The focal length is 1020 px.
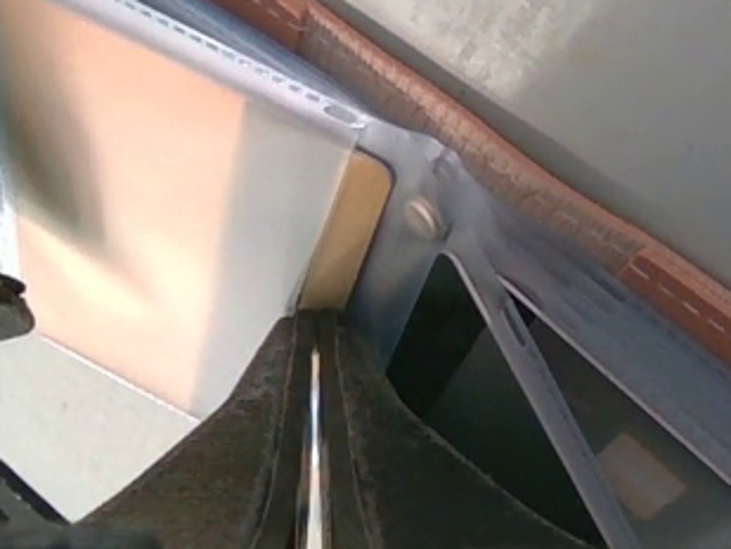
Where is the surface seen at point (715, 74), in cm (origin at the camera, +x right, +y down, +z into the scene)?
(3.0, -1.7, 8.9)

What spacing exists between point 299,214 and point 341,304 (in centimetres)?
1.6

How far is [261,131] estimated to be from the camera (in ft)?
0.40

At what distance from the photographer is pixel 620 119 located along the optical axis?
0.323ft

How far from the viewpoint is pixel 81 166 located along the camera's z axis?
0.14 metres

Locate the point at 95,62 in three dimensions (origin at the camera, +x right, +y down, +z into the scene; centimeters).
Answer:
(-3.4, -2.6, 12.4)

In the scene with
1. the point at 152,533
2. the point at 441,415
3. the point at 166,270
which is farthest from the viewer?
the point at 166,270

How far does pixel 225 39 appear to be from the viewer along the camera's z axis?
0.11 metres

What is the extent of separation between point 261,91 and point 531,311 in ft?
0.13

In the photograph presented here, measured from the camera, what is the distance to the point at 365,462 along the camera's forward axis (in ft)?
0.30

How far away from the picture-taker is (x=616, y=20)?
9.1 cm

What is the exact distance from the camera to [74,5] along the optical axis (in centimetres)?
11.9

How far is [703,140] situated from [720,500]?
1.47 inches

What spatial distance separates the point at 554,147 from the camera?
10.6cm

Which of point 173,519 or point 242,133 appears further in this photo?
point 242,133

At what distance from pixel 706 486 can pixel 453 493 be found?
0.03 m

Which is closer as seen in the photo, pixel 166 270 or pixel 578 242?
pixel 578 242

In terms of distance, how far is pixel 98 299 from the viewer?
167mm

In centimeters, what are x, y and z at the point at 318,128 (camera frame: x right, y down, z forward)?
(-0.6, -1.7, 11.6)

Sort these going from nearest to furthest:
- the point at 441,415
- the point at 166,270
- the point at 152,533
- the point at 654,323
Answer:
1. the point at 152,533
2. the point at 654,323
3. the point at 441,415
4. the point at 166,270

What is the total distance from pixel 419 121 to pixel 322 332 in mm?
37

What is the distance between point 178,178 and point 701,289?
0.07 metres
